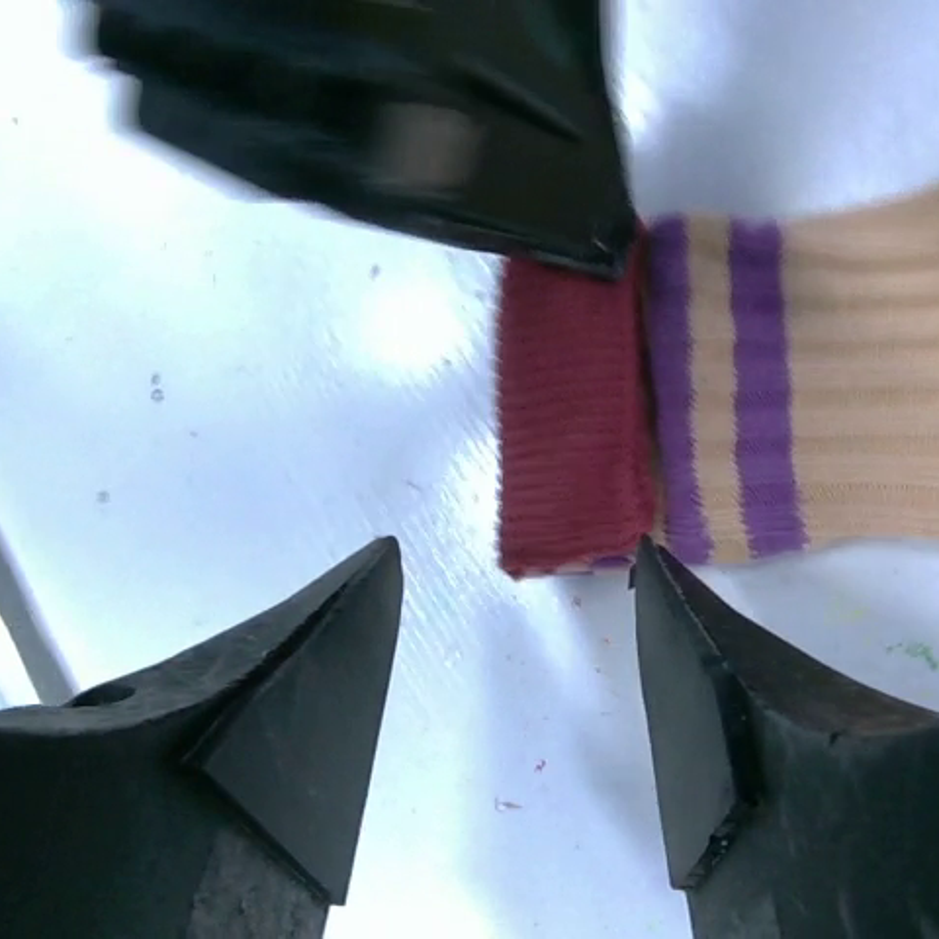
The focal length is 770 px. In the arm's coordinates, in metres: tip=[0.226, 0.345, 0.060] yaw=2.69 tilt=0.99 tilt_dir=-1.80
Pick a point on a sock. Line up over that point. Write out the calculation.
Sock: pixel (924, 362)
Going straight down, the gripper lands at: (543, 557)
Error right in the picture ≈ 0.080 m
Error up in the picture ≈ 0.042 m
Picture right, in the arm's axes = (cos(yaw), sin(yaw)) = (cos(2.69), sin(2.69)) = (-0.900, 0.436)
Picture up, in the arm's axes = (-sin(yaw), cos(yaw)) = (-0.436, -0.900)
Move = error right * picture right + error up * picture up = 0.080 * (-0.900, 0.436) + 0.042 * (-0.436, -0.900) = (-0.090, -0.003) m
Goal = tip + move = (0.226, 0.345) + (-0.090, -0.003) = (0.136, 0.342) m
Length of the move = sqrt((-0.090)^2 + (-0.003)^2) = 0.090 m
Lined up to begin with (within 0.02 m)? 0.090 >= 0.02, so no
